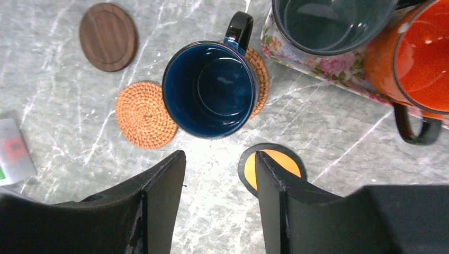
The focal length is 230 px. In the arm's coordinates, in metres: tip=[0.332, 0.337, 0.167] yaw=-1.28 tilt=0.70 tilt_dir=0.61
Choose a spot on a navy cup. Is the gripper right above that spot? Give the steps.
Navy cup: pixel (209, 80)
Going straight down, the gripper lands at: (255, 116)
Error right in the picture: about -0.052 m
Error up in the picture: about 0.045 m
Picture right, in the arm's axes = (cos(yaw), sin(yaw)) = (cos(-1.28), sin(-1.28)) = (0.287, -0.958)
Picture up, in the arm's axes = (-sin(yaw), cos(yaw)) = (0.958, 0.287)
Move = error right * picture right + error up * picture up = -0.052 * (0.287, -0.958) + 0.045 * (0.958, 0.287) = (0.028, 0.063) m
Target = tip + move = (0.332, 0.337) + (0.028, 0.063) = (0.360, 0.400) m
Distance to move = sqrt(0.028^2 + 0.063^2) = 0.069 m
Lined up (within 0.02 m)? 0.069 >= 0.02, so no
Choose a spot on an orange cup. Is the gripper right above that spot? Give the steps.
Orange cup: pixel (407, 51)
Going straight down, the gripper lands at: (255, 116)
Error right in the picture: about 0.158 m
Error up in the picture: about 0.076 m
Picture right, in the arm's axes = (cos(yaw), sin(yaw)) = (cos(-1.28), sin(-1.28)) = (0.287, -0.958)
Picture up, in the arm's axes = (-sin(yaw), cos(yaw)) = (0.958, 0.287)
Move = error right * picture right + error up * picture up = 0.158 * (0.287, -0.958) + 0.076 * (0.958, 0.287) = (0.118, -0.130) m
Target = tip + move = (0.332, 0.337) + (0.118, -0.130) = (0.450, 0.207) m
Distance to move = sqrt(0.118^2 + (-0.130)^2) = 0.176 m
Lined up (within 0.02 m)? 0.176 >= 0.02, so no
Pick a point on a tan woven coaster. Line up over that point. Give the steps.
Tan woven coaster: pixel (147, 125)
Going straight down, the gripper lands at: (255, 116)
Error right in the picture: about -0.155 m
Error up in the picture: about -0.018 m
Picture right, in the arm's axes = (cos(yaw), sin(yaw)) = (cos(-1.28), sin(-1.28)) = (0.287, -0.958)
Picture up, in the arm's axes = (-sin(yaw), cos(yaw)) = (0.958, 0.287)
Move = error right * picture right + error up * picture up = -0.155 * (0.287, -0.958) + (-0.018) * (0.958, 0.287) = (-0.062, 0.143) m
Target = tip + move = (0.332, 0.337) + (-0.062, 0.143) = (0.270, 0.480) m
Distance to move = sqrt((-0.062)^2 + 0.143^2) = 0.156 m
Already lined up (within 0.02 m)? 0.156 >= 0.02, so no
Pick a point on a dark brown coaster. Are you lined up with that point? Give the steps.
Dark brown coaster: pixel (108, 34)
Going straight down, the gripper lands at: (255, 116)
Error right in the picture: about -0.203 m
Error up in the picture: about 0.108 m
Picture right, in the arm's axes = (cos(yaw), sin(yaw)) = (cos(-1.28), sin(-1.28)) = (0.287, -0.958)
Picture up, in the arm's axes = (-sin(yaw), cos(yaw)) = (0.958, 0.287)
Move = error right * picture right + error up * picture up = -0.203 * (0.287, -0.958) + 0.108 * (0.958, 0.287) = (0.045, 0.225) m
Target = tip + move = (0.332, 0.337) + (0.045, 0.225) = (0.377, 0.562) m
Distance to move = sqrt(0.045^2 + 0.225^2) = 0.229 m
Lined up (within 0.02 m)? 0.229 >= 0.02, so no
